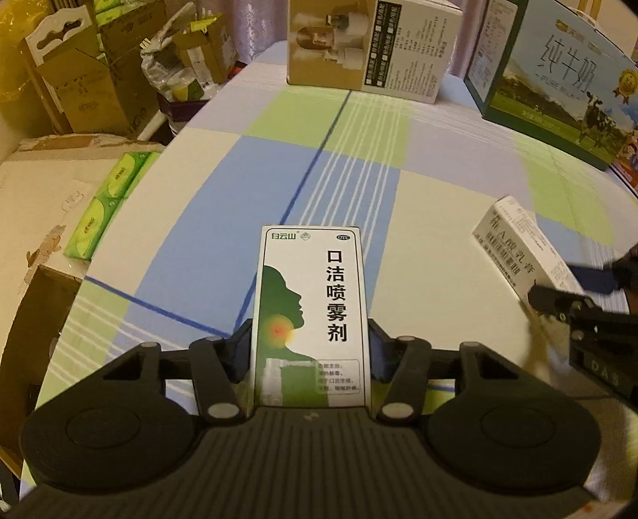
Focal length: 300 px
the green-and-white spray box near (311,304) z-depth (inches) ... 5
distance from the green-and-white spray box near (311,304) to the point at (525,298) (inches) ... 6
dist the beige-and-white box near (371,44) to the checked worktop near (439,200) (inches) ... 7
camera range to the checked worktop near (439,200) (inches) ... 9
